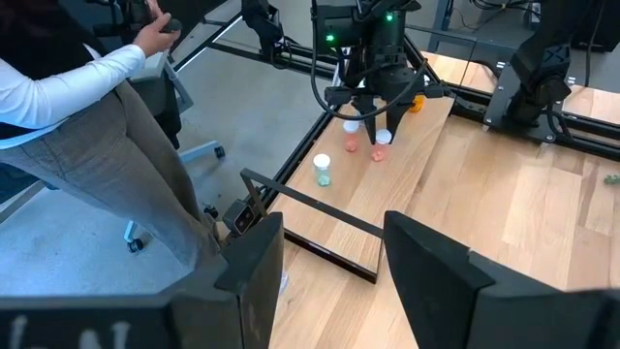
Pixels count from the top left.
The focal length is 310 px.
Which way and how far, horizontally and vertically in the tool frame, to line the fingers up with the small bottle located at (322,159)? right by 0.7cm, down by 10.2cm
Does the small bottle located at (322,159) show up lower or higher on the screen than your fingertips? higher
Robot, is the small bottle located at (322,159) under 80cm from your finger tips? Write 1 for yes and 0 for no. 1
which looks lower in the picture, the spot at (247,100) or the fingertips the fingertips
